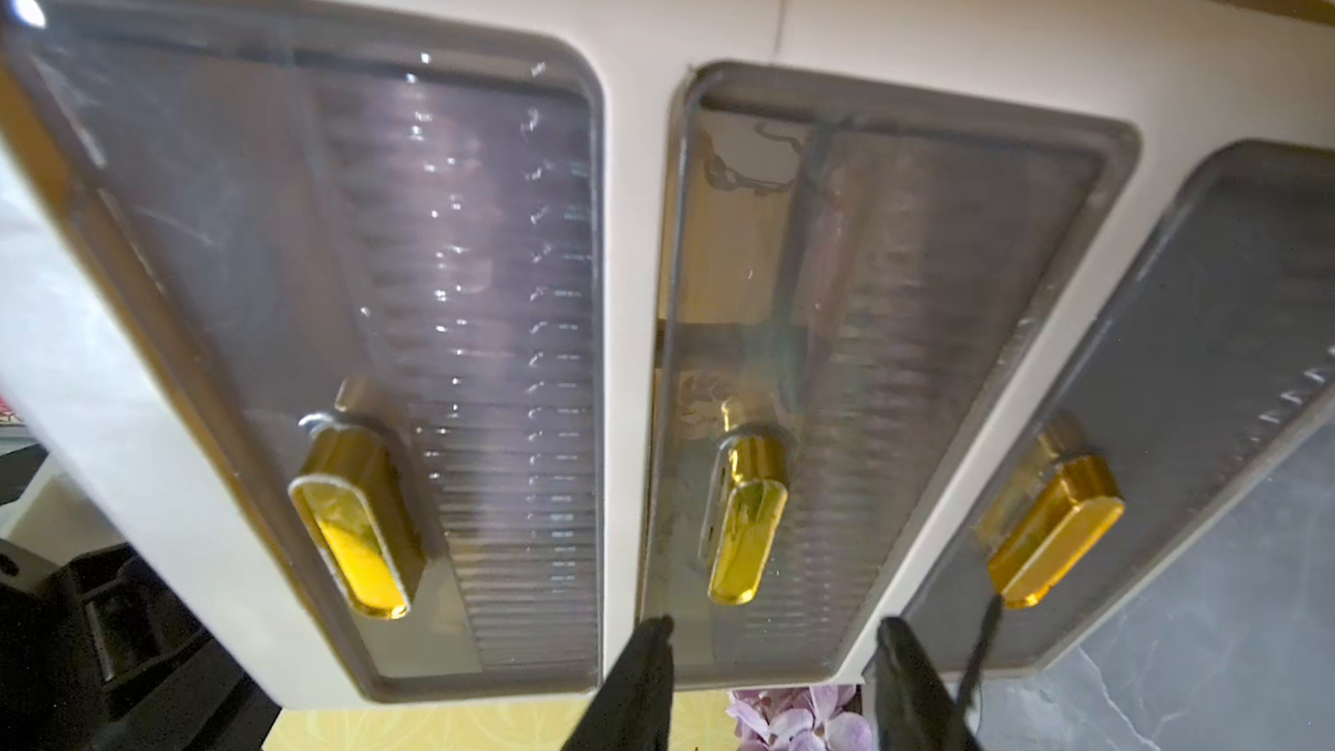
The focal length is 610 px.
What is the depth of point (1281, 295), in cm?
9.3
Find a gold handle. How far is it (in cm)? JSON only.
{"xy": [346, 495], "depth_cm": 10.1}
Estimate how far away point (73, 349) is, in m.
0.08
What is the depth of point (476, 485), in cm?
11.1
